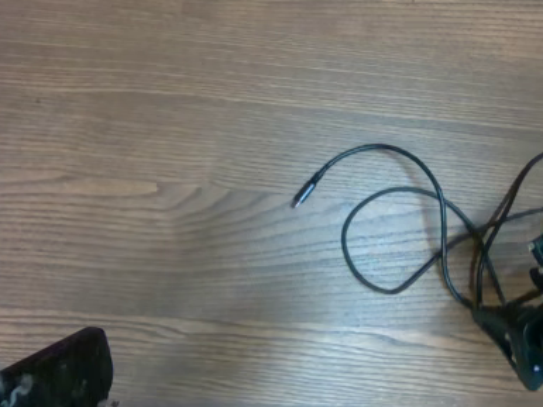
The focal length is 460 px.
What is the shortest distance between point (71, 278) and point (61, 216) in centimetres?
5.8

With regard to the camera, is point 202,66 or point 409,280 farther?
point 202,66

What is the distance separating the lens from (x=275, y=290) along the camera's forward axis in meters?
0.437

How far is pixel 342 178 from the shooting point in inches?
17.74

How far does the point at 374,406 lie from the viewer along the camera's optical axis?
1.379 feet

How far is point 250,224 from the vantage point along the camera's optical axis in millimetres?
446

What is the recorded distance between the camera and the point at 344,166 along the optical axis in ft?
1.484

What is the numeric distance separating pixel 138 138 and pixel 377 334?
29.5 cm

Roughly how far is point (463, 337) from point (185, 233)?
28.5 centimetres

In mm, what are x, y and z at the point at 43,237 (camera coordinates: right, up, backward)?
(-204, -30, -448)

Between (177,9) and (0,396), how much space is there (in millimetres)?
468

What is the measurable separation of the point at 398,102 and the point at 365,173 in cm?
8.5

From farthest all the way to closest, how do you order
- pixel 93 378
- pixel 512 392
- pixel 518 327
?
pixel 512 392, pixel 518 327, pixel 93 378

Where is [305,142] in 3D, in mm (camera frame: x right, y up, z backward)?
(35, 60, -456)

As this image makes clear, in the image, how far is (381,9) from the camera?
1.560 feet

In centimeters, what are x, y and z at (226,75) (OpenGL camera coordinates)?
(-4.3, 12.9, -46.8)

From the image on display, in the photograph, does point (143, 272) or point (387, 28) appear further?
point (387, 28)

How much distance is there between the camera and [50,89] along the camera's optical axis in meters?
0.468

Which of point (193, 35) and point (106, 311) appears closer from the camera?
point (106, 311)

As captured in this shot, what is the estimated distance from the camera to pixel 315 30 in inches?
18.64

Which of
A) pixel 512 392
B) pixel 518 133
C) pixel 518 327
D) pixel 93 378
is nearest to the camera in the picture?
pixel 93 378

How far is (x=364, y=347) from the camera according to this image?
42.8 centimetres

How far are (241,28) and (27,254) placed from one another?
29.4 centimetres
